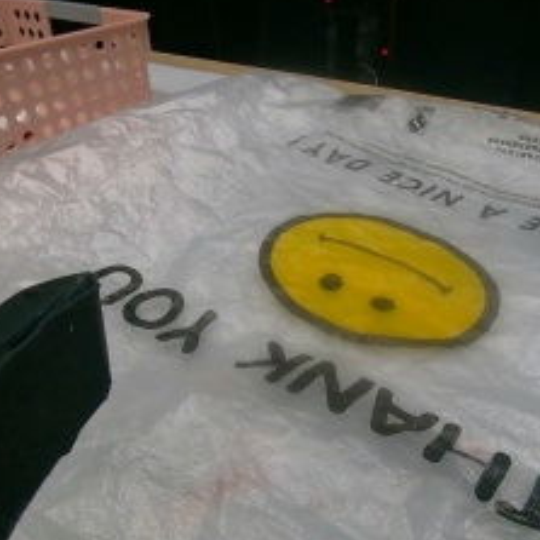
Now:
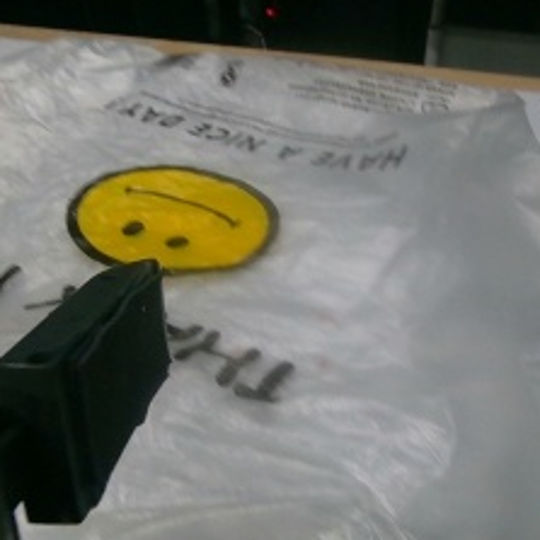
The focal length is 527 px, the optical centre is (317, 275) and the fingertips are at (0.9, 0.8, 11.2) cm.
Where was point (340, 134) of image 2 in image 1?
out of view
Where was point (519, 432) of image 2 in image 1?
out of view
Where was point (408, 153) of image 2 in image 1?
out of view
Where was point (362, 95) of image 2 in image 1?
out of view
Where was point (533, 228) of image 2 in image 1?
out of view
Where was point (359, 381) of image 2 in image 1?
out of view
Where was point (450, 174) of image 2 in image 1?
out of view
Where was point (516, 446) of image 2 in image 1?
out of view
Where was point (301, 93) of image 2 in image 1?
[502, 148]
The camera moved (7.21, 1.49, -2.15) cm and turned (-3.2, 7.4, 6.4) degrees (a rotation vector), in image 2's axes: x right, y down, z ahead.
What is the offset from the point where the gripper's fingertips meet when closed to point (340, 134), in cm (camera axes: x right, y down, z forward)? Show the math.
In image 1: out of view, so can't triangulate
Depth by eye ≈ 32.6 cm
Right of the camera = (x - centre x) * depth / focal length = (340 - 317) * 32.6 / 527 = 1.4 cm
Down from the camera = (y - centre y) * depth / focal length = (134 - 275) * 32.6 / 527 = -8.7 cm
Offset = (right, down, depth) - fingertips = (1.4, -8.7, 32.6) - (0.9, 0.8, 11.2) = (0.5, -9.5, 21.4) cm
Is that point where the fingertips would close? no
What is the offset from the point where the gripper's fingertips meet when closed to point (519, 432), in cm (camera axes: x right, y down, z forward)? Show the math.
In image 1: out of view, so can't triangulate
Depth by eye ≈ 17.4 cm
Right of the camera = (x - centre x) * depth / focal length = (519 - 317) * 17.4 / 527 = 6.7 cm
Down from the camera = (y - centre y) * depth / focal length = (432 - 275) * 17.4 / 527 = 5.2 cm
Offset = (right, down, depth) - fingertips = (6.7, 5.2, 17.4) - (0.9, 0.8, 11.2) = (5.8, 4.4, 6.2) cm
Is that point where the fingertips would close? no
